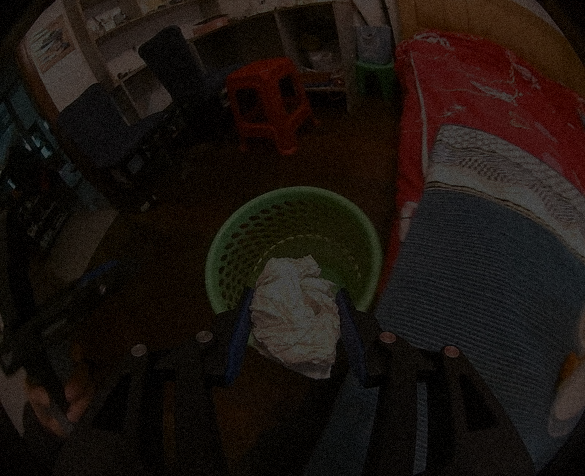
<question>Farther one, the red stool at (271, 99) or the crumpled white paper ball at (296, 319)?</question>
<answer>the red stool</answer>
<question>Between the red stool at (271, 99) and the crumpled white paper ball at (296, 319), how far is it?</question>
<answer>1.051 m</answer>
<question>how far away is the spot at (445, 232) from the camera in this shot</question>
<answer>0.198 m</answer>
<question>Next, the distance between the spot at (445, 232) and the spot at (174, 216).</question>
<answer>1.172 m</answer>
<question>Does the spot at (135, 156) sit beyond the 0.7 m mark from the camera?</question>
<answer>yes</answer>
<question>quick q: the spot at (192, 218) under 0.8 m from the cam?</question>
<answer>no</answer>
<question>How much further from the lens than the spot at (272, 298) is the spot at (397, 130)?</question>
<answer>0.981 m</answer>
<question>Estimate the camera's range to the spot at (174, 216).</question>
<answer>1.062 m</answer>
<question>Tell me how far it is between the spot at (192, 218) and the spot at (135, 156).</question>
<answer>0.881 m</answer>
